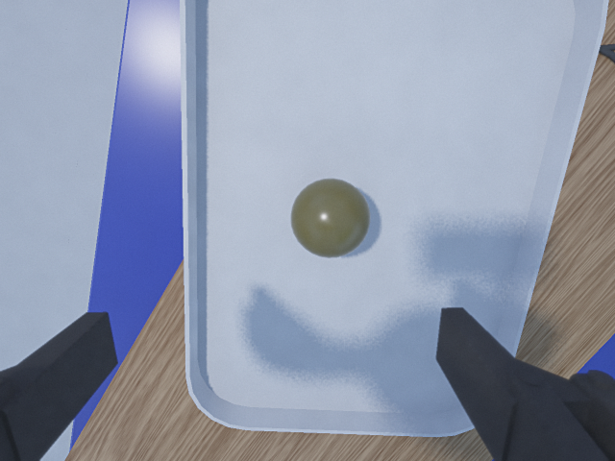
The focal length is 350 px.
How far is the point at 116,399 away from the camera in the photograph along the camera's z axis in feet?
0.792

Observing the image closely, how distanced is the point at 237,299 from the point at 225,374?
0.187ft

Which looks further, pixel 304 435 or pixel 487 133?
pixel 304 435

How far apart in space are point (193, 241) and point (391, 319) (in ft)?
0.444

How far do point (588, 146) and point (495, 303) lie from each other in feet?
0.358

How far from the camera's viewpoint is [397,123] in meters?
0.195

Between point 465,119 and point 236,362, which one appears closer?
point 465,119

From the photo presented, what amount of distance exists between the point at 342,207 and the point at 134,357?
17.8 cm

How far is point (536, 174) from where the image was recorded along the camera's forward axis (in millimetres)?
206

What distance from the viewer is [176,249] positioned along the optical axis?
0.216 meters

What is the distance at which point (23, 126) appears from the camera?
2.948 feet

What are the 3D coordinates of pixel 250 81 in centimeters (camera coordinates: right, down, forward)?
(-3.1, -8.1, 18.7)

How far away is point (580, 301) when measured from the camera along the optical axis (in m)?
0.233

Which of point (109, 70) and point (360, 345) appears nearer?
point (360, 345)

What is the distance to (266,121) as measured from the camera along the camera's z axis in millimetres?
193

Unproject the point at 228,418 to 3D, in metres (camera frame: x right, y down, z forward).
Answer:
(-0.052, 0.124, 0.229)

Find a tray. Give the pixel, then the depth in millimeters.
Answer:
[429,172], 203 millimeters

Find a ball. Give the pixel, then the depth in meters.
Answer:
[330,218], 0.165 meters

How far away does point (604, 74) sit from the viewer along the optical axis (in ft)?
0.639
